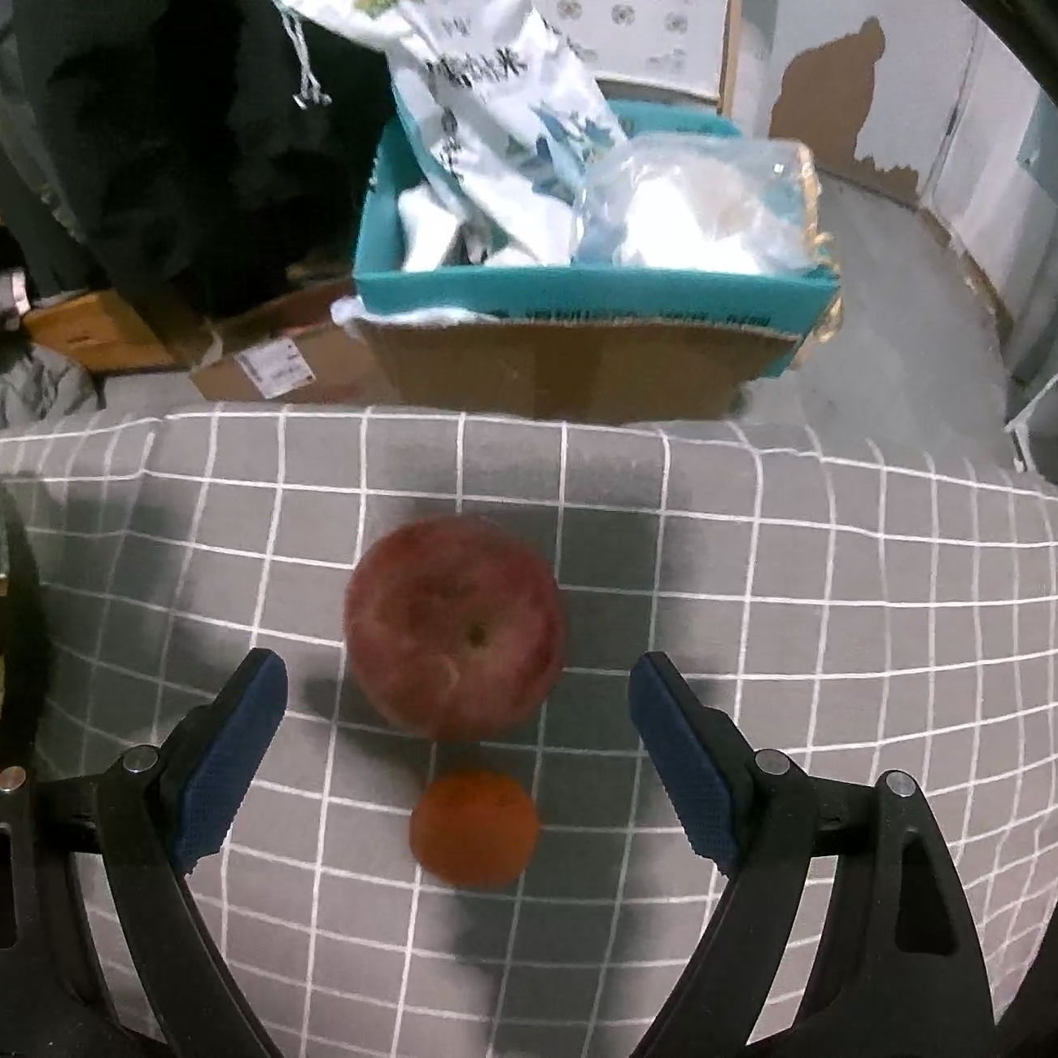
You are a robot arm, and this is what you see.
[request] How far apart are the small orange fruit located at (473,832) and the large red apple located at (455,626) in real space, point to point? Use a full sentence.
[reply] The small orange fruit located at (473,832) and the large red apple located at (455,626) sit about 3 inches from each other.
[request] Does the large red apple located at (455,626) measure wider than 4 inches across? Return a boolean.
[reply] False
